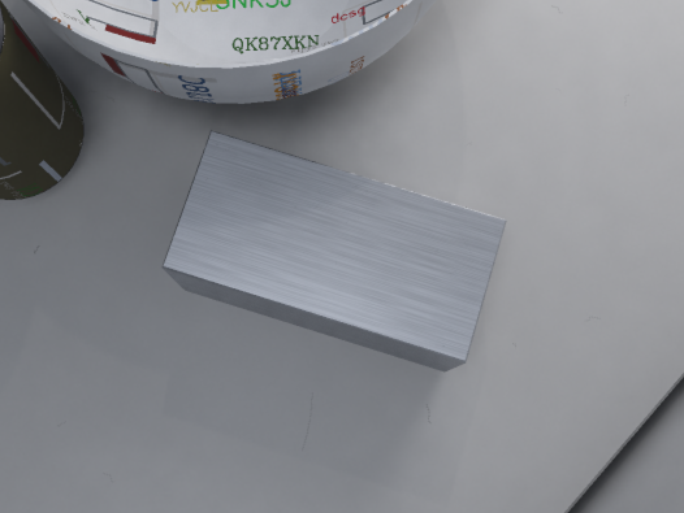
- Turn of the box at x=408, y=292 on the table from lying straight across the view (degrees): 17
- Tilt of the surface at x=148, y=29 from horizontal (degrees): 38
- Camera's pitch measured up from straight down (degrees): 13
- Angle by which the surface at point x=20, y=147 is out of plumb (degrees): 0
